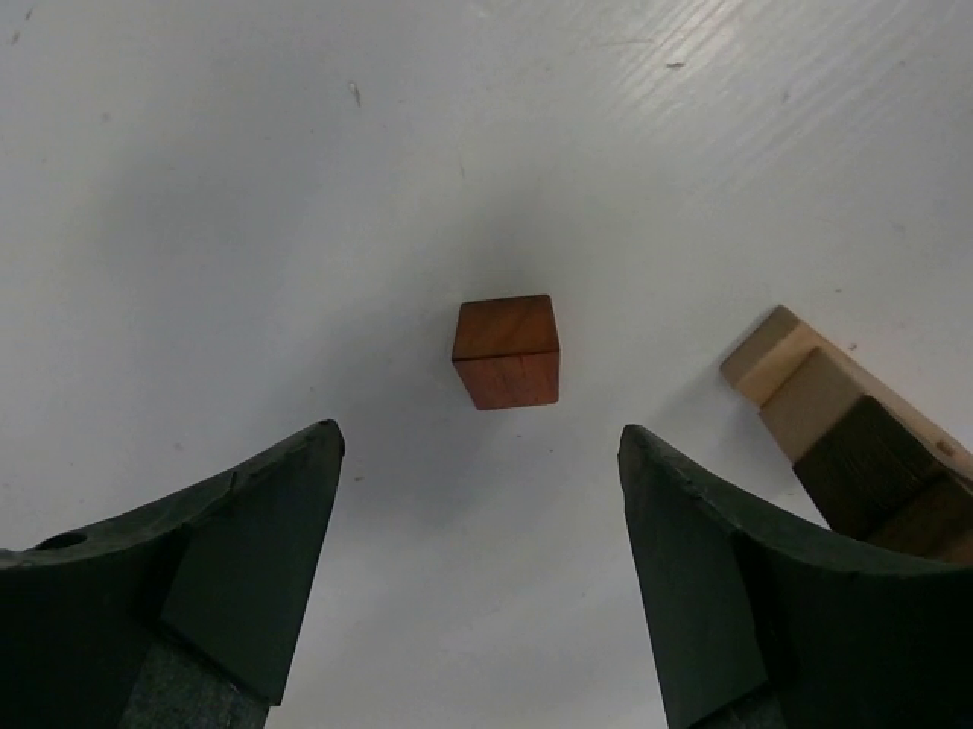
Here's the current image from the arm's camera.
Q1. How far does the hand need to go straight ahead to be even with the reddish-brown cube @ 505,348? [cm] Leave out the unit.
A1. 2.6

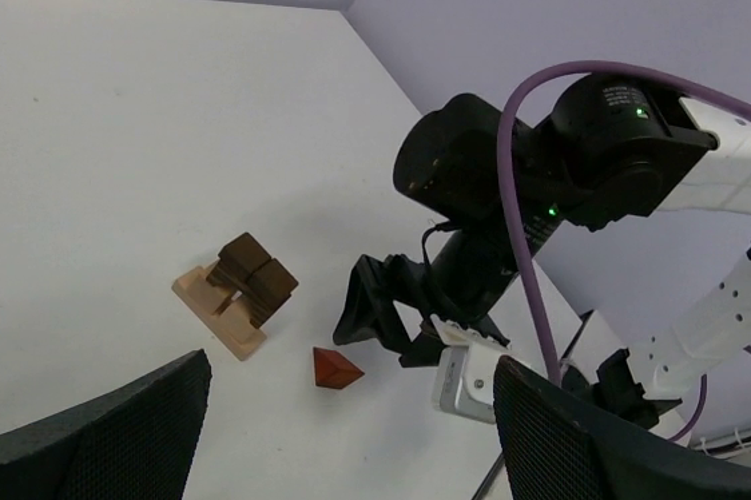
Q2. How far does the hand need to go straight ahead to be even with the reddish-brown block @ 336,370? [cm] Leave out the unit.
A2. 17.6

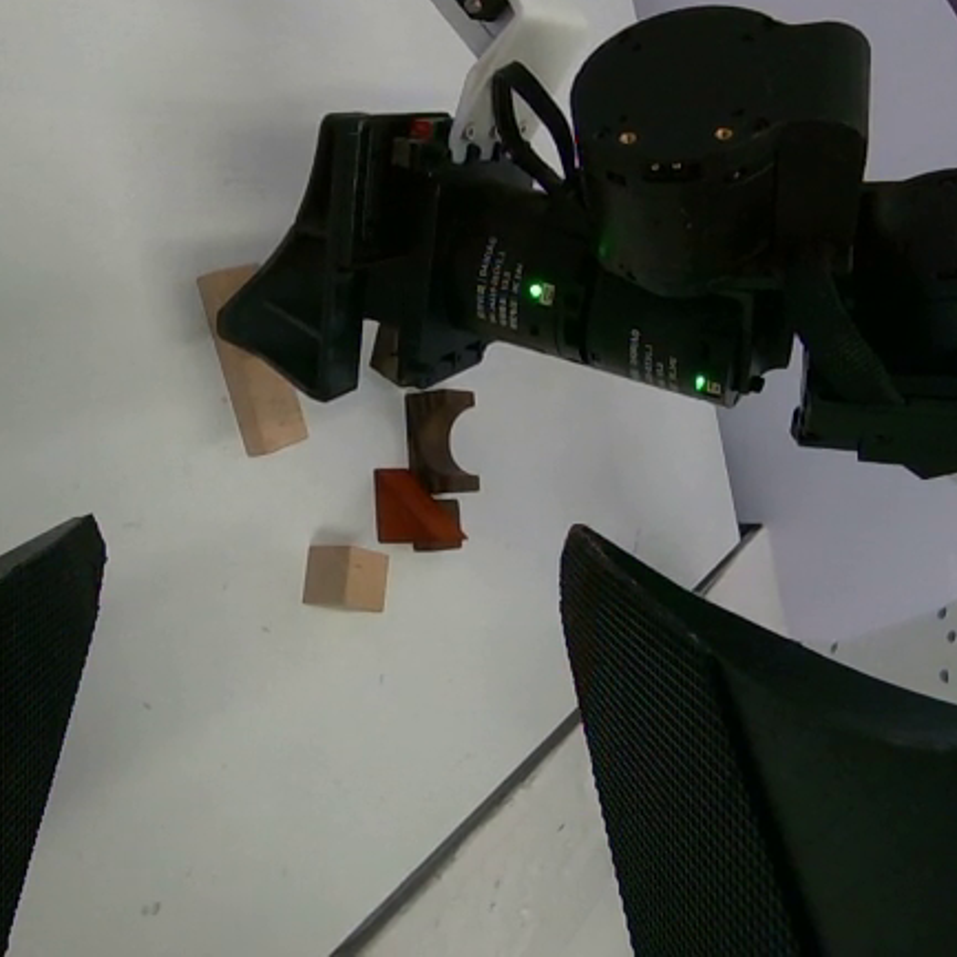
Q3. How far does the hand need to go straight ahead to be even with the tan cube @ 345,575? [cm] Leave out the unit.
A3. 13.4

